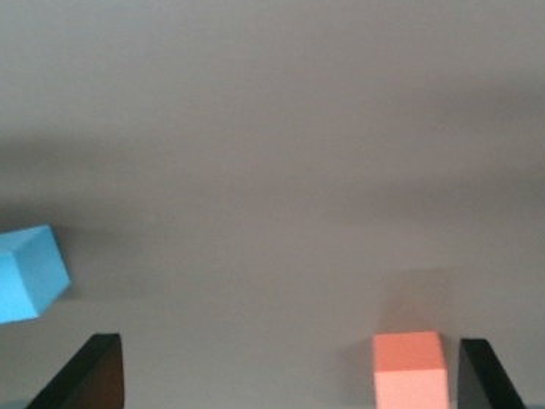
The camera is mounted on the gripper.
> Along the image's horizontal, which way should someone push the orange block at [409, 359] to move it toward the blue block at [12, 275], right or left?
left
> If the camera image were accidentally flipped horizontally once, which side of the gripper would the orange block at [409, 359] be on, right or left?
left
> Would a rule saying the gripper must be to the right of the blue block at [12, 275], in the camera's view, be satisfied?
yes
